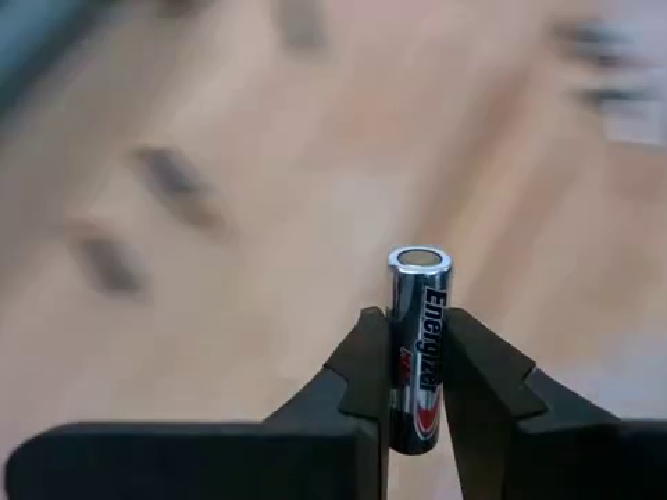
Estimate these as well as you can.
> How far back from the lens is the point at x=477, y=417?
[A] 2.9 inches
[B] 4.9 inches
A
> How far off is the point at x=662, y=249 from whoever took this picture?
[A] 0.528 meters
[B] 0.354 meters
B
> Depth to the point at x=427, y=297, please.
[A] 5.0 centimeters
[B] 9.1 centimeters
B
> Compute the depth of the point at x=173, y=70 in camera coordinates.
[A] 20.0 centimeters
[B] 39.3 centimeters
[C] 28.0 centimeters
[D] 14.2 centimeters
C
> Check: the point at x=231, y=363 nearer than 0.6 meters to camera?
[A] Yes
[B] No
A
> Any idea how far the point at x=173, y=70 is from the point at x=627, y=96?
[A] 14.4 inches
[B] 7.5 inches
A
